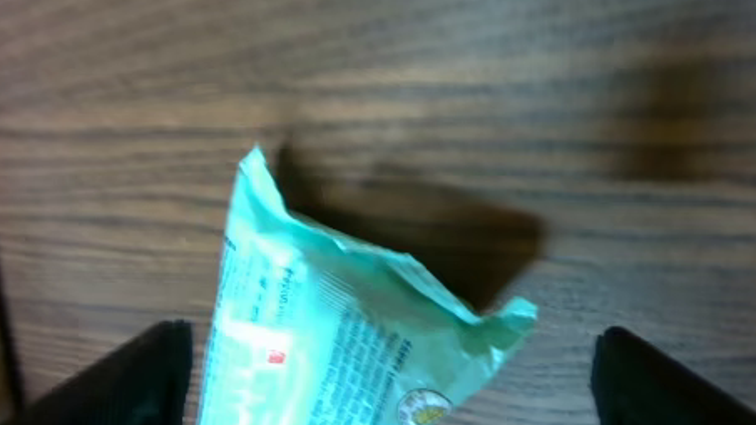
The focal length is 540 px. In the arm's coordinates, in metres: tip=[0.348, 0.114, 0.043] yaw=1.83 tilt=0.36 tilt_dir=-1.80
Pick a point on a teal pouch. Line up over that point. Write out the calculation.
Teal pouch: pixel (350, 348)
Where the gripper would land: (437, 274)
Error right in the picture ≈ -0.016 m
Error up in the picture ≈ -0.015 m
Picture right, in the arm's axes = (cos(yaw), sin(yaw)) = (cos(1.83), sin(1.83)) = (-0.256, 0.967)
Picture up, in the arm's axes = (-sin(yaw), cos(yaw)) = (-0.967, -0.256)
Move = error right · picture right + error up · picture up = -0.016 · (-0.256, 0.967) + (-0.015) · (-0.967, -0.256) = (0.019, -0.012) m
Target = tip + move = (0.348, 0.114) + (0.019, -0.012) = (0.367, 0.102) m
Length of the move = √(0.019² + (-0.012)²) = 0.022 m
Lined up before moving (within 0.02 m)? 0.022 ≥ 0.02, so no
